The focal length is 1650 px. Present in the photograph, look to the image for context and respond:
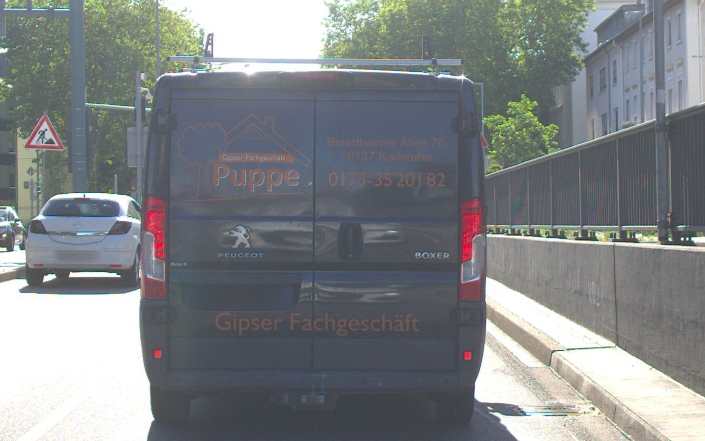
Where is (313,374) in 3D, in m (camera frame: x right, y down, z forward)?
(-0.22, 0.86, 9.37)

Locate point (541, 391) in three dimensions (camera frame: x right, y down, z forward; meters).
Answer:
(1.39, 1.25, 12.19)

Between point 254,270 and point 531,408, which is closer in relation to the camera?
point 254,270

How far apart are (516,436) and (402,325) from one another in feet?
4.09

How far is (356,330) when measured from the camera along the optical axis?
9.35 meters

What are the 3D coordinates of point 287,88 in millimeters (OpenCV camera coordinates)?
(-365, -744, 9352)

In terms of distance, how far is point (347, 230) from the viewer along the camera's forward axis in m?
9.33

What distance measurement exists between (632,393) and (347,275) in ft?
8.53

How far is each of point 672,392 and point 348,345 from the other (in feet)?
9.01

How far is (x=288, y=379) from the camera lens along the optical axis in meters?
9.43

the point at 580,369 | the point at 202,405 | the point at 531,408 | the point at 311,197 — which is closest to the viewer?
the point at 311,197

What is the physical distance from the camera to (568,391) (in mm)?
12306

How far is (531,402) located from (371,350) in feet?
8.70

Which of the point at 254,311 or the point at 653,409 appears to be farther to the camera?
the point at 653,409

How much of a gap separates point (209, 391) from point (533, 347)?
6.84 metres

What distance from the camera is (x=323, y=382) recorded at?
9.35 metres

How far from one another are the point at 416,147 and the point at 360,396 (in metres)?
1.43

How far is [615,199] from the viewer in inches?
647

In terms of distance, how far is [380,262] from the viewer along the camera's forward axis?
370 inches

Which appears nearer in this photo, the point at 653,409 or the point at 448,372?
the point at 448,372

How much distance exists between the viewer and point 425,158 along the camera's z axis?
30.7 ft

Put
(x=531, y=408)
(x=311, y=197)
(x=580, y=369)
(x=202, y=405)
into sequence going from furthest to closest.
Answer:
(x=580, y=369), (x=531, y=408), (x=202, y=405), (x=311, y=197)

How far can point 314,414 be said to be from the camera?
29.7 ft
